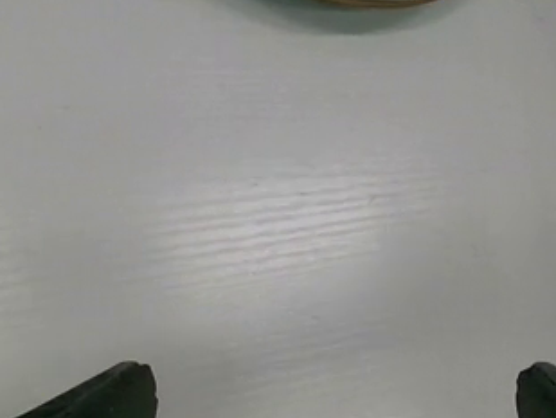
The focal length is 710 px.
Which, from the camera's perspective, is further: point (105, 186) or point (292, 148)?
point (292, 148)

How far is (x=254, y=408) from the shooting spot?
262 millimetres

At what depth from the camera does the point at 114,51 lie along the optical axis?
0.887 feet

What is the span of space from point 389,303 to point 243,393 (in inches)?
2.80

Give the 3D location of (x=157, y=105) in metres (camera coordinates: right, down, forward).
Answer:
(-0.043, -0.037, 0.272)

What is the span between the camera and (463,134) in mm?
314

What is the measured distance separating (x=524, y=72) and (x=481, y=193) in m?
0.07

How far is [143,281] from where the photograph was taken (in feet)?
0.85

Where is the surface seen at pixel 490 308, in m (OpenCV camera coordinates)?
(0.094, 0.044, 0.303)

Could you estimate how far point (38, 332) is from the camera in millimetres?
244

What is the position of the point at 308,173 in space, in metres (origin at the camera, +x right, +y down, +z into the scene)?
(0.013, -0.013, 0.286)

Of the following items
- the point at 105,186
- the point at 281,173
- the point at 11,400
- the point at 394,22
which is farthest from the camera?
the point at 394,22

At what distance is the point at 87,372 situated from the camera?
24.6 centimetres

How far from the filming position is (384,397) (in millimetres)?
279

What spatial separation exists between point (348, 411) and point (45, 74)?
0.17 m

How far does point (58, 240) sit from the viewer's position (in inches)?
9.90

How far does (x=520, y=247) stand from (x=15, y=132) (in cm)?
21.2

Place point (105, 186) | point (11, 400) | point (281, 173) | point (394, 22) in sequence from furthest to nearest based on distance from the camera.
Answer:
1. point (394, 22)
2. point (281, 173)
3. point (105, 186)
4. point (11, 400)

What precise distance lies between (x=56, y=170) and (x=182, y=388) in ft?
0.29

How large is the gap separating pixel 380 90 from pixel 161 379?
0.15 meters

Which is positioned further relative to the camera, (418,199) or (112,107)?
(418,199)

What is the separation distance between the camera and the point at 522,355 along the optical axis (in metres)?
0.30

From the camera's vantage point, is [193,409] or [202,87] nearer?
[193,409]
